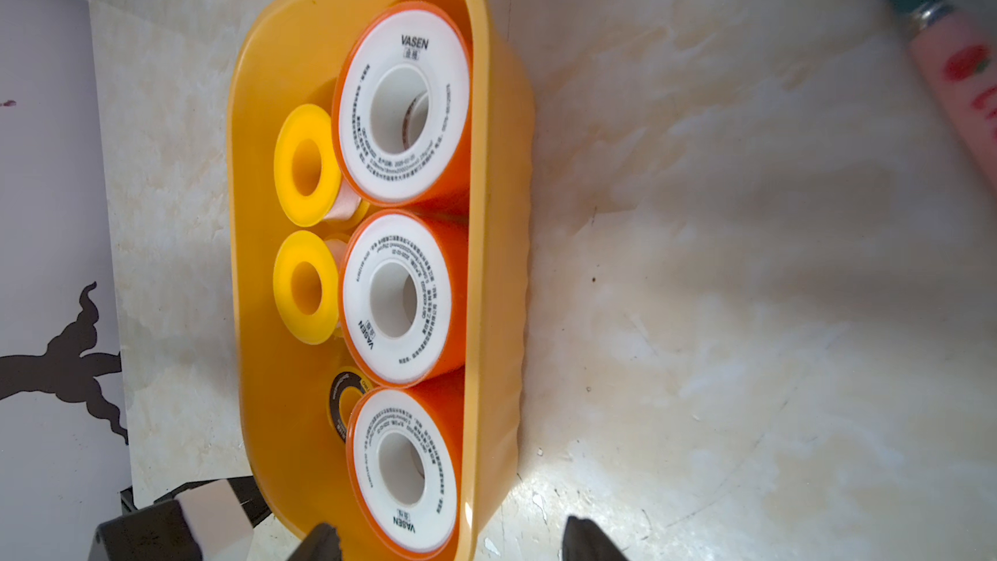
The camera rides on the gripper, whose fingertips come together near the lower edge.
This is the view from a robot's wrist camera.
What is the two-direction offset between the gripper axis and the white-faced orange spool at (402,275)? Measure in cm. Leave out the unit. Count right and down as positive.
(-2.5, -2.7)
How far does the hand need to go straight ahead to be even with the white-faced orange spool at (402,275)? Measure in cm. Leave out the unit.
10.6
